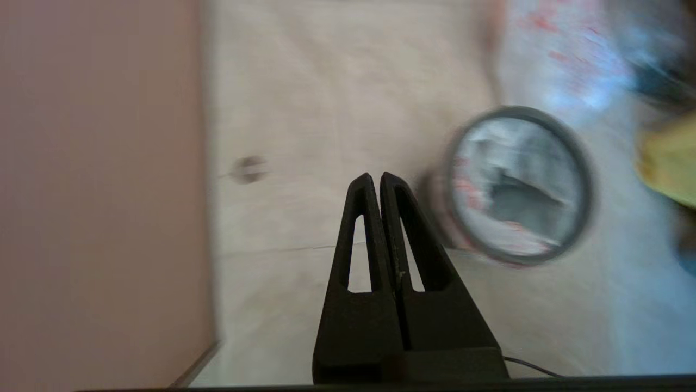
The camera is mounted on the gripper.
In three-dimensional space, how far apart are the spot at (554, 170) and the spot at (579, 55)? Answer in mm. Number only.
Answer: 378
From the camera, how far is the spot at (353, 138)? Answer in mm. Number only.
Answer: 822
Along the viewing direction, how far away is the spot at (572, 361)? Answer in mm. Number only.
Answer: 820
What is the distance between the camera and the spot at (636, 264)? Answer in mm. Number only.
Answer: 874
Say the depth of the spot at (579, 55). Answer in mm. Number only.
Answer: 785
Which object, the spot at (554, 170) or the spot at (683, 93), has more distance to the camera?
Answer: spot at (683, 93)
